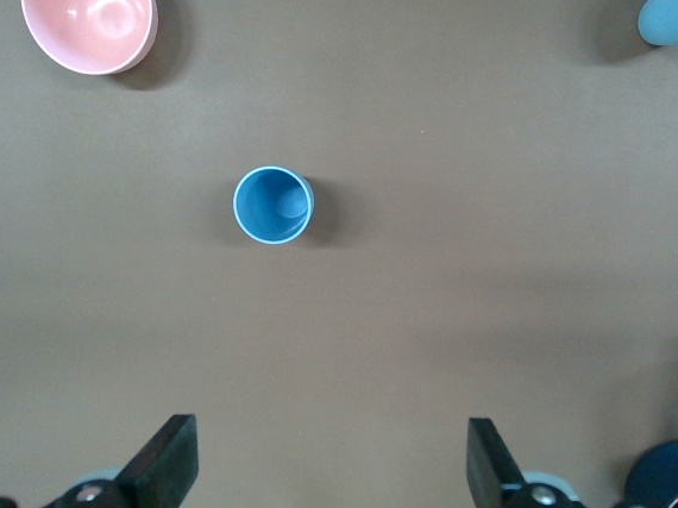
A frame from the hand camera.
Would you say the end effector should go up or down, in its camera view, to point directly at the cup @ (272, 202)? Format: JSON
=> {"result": "up"}
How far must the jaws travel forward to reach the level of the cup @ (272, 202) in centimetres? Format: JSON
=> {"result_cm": 41.8}
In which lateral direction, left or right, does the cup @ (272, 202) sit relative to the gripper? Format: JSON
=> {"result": "left"}
